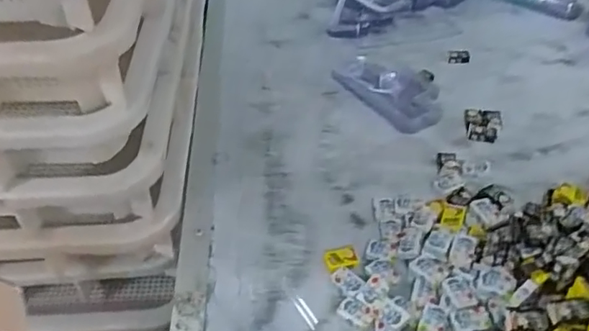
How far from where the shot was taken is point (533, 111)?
1.930ft

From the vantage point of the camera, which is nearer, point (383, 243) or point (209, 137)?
point (383, 243)

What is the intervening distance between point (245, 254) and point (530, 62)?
430 millimetres

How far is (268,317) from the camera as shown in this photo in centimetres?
41.4

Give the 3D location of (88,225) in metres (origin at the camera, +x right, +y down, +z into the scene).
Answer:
(-0.179, 0.052, 0.488)

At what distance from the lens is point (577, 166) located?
1.709 feet

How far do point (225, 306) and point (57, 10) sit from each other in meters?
0.239

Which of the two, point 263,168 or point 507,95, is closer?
point 263,168

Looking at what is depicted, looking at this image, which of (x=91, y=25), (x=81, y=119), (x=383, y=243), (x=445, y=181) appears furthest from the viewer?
(x=445, y=181)

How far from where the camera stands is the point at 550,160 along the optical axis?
53.3 cm

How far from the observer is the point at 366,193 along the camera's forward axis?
0.510 m

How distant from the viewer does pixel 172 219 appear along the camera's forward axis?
1.679 feet

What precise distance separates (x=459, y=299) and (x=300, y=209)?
0.159 metres

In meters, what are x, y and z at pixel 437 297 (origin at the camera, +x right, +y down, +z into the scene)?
(0.104, 0.096, 0.410)

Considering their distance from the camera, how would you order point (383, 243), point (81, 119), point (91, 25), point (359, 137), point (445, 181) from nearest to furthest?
point (91, 25) → point (81, 119) → point (383, 243) → point (445, 181) → point (359, 137)

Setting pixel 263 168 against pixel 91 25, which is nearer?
pixel 91 25

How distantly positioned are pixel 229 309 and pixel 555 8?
0.613 metres

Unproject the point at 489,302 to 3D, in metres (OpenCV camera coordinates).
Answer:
(0.138, 0.097, 0.398)

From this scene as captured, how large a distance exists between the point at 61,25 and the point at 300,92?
31.7 centimetres

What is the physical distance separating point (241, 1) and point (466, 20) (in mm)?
316

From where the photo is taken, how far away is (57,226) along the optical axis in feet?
1.592

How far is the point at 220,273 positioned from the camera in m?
0.450

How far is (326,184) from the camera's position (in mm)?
521
